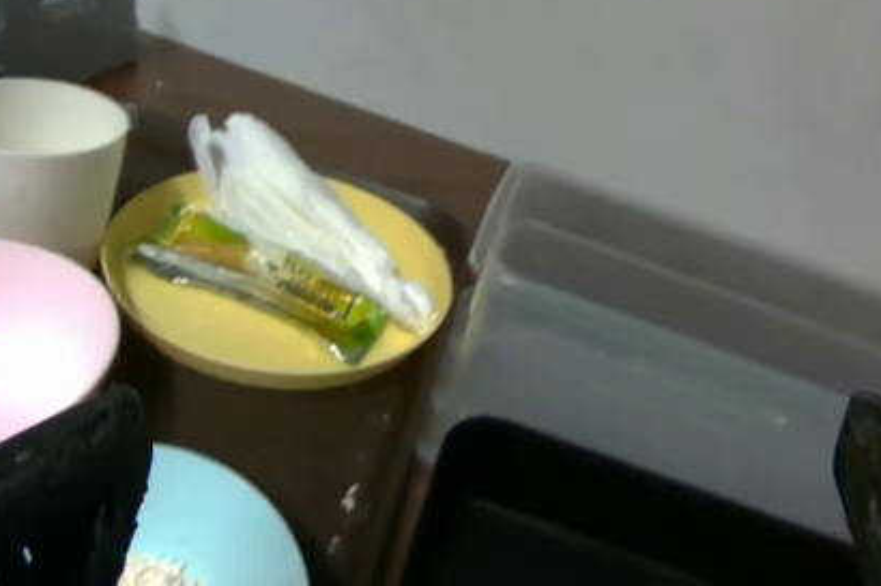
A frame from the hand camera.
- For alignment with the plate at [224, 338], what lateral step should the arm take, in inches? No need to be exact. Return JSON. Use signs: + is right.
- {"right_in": -5}
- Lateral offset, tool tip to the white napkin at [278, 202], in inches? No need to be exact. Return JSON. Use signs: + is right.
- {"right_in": -5}
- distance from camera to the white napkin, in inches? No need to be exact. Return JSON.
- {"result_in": 16}
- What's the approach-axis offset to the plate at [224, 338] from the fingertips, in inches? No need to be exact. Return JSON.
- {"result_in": 8}
